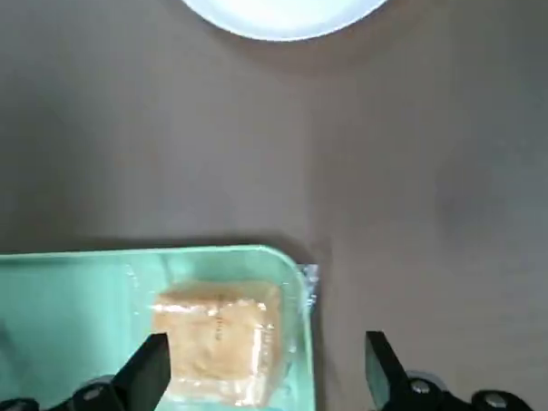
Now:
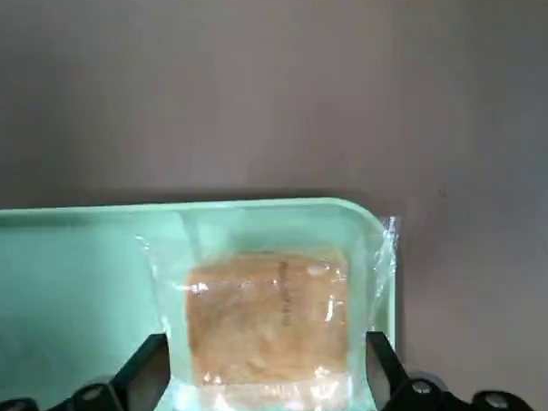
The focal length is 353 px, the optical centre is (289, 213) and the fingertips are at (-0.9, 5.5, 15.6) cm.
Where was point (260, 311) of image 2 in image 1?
[203, 328]
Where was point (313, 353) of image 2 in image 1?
[238, 361]
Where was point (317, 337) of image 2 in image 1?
[241, 350]
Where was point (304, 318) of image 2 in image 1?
[234, 335]
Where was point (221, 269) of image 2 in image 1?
[179, 296]
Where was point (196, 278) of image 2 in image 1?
[161, 302]
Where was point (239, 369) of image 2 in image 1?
[187, 369]
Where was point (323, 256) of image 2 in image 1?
[252, 289]
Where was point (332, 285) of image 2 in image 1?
[254, 313]
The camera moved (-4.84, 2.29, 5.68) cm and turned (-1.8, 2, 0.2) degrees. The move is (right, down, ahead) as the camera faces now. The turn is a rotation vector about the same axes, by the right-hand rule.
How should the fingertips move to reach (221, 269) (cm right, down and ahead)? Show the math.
In image 1: (179, 296)
Lens distortion: small
Without the rotation = (179, 296) rotated by (1.8, -2, -0.2) degrees = (166, 286)
Disparity in x = 166 − 221 = -55 px
Pixels from centre = 166 − 289 = -123 px
Depth = (focal length × move right − pixels from centre × move ahead) / disparity = (353 × (-4.84) − (-123) × 5.68) / (-55) = (-1708.52 − (-698.64)) / (-55) = -1009.88 / (-55) = 18.4 cm
Right of the camera = (x − centre x) × depth / focal length = (221 − 289) × 18.4 / 353 = -3.5 cm
Down from the camera = (y − centre y) × depth / focal length = (269 − 213) × 18.4 / 353 = 2.9 cm
From the fingertips = (right, down, depth) − fingertips = (-3.5, 2.9, 18.4) − (-0.9, 5.5, 15.6) = (-2.6, -2.6, 2.8) cm
Between the fingers? no
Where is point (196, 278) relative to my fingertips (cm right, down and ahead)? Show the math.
In image 1: (161, 302)
Lens distortion: small
Without the rotation = (161, 302) rotated by (1.8, -2, -0.2) degrees = (148, 292)
Disparity in x = 148 − 196 = -48 px
Pixels from centre = 148 − 289 = -141 px
Depth = (focal length × move right − pixels from centre × move ahead) / disparity = (353 × (-4.84) − (-141) × 5.68) / (-48) = (-1708.52 − (-800.88)) / (-48) = -907.64 / (-48) = 18.9 cm
Right of the camera = (x − centre x) × depth / focal length = (196 − 289) × 18.9 / 353 = -5.0 cm
Down from the camera = (y − centre y) × depth / focal length = (278 − 213) × 18.9 / 353 = 3.5 cm
From the fingertips = (right, down, depth) − fingertips = (-5.0, 3.5, 18.9) − (-0.9, 5.5, 15.6) = (-4.1, -2.0, 3.3) cm
Between the fingers? no
